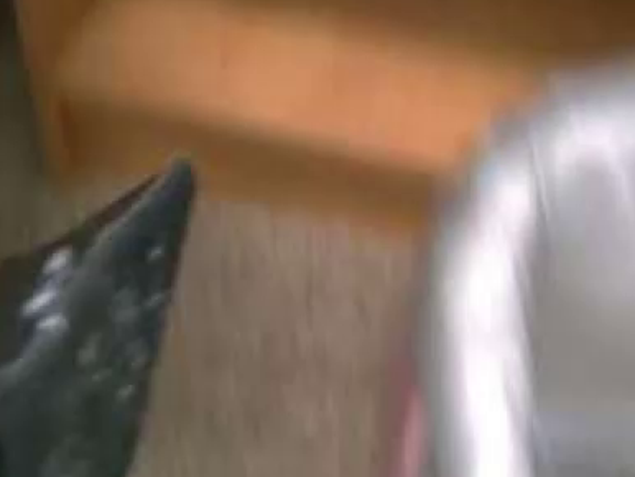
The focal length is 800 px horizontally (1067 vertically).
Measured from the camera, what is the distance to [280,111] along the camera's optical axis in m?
0.495

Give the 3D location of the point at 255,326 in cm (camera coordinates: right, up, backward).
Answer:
(-3.4, -3.8, -49.4)

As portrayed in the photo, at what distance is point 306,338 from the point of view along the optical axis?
49.1cm

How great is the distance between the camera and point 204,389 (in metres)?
0.477

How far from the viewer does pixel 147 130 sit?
0.494m

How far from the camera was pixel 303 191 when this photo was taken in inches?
20.12

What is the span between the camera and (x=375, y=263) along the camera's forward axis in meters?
0.513

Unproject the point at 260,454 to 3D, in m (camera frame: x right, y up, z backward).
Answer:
(-0.029, -0.088, -0.459)

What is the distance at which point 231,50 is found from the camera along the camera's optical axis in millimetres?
515

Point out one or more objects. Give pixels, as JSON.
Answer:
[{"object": "bag", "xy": [624, 306]}]

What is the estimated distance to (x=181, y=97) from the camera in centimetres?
49.2
